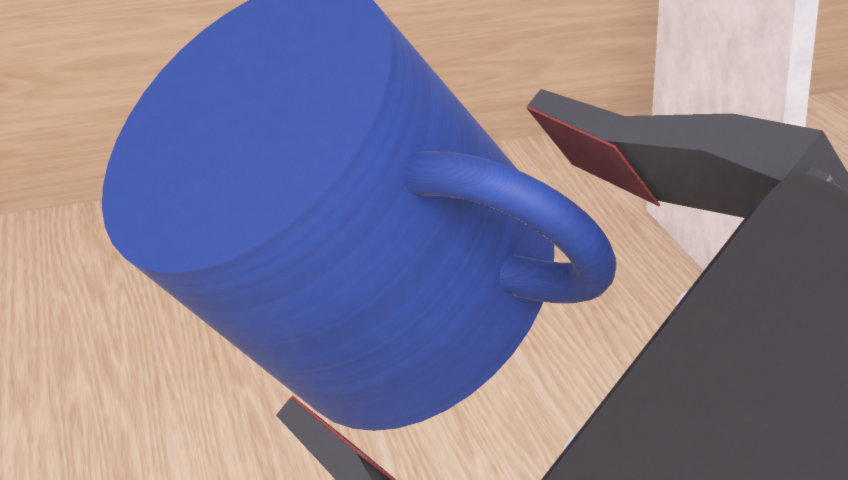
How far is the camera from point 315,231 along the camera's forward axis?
0.33 metres

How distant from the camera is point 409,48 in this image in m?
0.35

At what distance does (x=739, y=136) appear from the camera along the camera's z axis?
303 millimetres

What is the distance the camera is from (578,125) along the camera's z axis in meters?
0.33

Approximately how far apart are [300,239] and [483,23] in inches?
114.58

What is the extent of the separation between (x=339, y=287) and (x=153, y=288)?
2.39 m

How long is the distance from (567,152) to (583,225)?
31 millimetres

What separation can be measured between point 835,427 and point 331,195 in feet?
0.42

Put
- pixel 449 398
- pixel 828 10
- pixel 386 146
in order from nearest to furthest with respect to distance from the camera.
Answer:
1. pixel 386 146
2. pixel 449 398
3. pixel 828 10

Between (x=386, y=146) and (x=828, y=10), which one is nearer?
(x=386, y=146)

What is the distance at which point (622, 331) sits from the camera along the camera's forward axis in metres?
2.52

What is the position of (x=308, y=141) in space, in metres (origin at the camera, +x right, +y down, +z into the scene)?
(-0.026, -0.022, 0.335)

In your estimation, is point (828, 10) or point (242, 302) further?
point (828, 10)

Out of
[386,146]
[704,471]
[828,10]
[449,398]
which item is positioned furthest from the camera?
[828,10]

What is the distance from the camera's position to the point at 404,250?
342 millimetres

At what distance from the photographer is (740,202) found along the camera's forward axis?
0.32 m

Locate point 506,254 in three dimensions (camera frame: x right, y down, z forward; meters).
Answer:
(0.020, 0.004, 0.367)

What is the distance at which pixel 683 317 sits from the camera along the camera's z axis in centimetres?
26.7

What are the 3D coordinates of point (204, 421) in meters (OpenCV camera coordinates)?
(-0.334, 0.276, 2.275)

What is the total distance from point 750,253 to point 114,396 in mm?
2160

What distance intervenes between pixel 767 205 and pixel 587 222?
0.06 meters

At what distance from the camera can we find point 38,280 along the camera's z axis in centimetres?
271.3

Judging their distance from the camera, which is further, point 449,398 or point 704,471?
point 449,398
